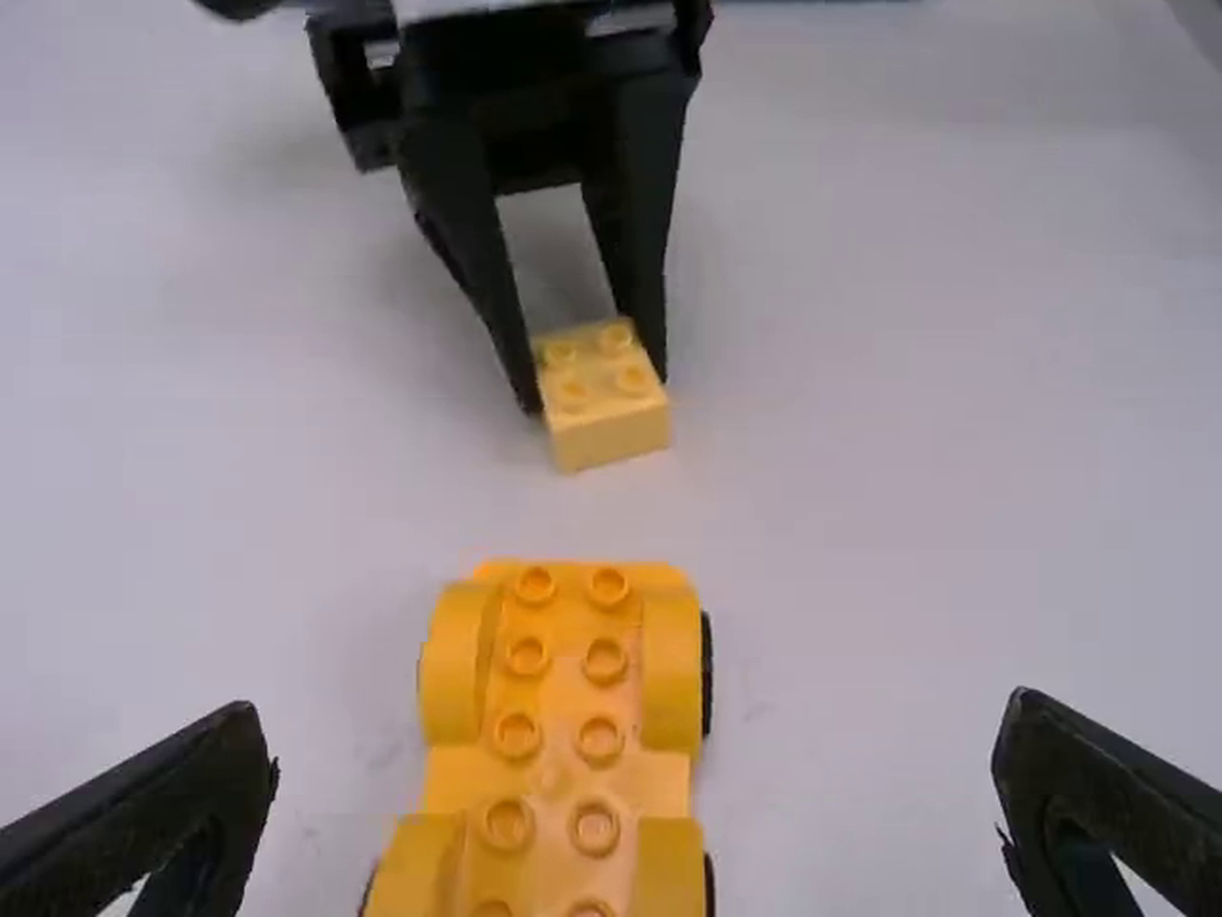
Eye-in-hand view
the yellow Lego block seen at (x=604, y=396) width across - 3.1 cm
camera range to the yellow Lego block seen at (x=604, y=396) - 20.1 cm
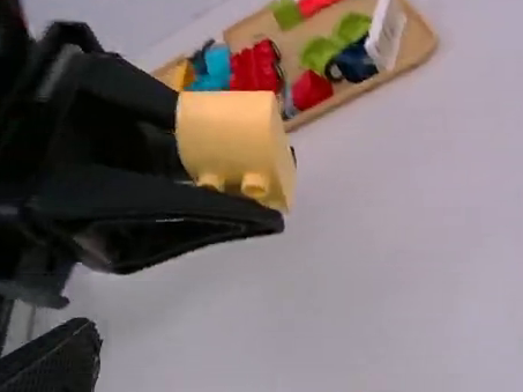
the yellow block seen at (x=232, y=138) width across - 3.7 cm
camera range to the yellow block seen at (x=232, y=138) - 14.5 cm
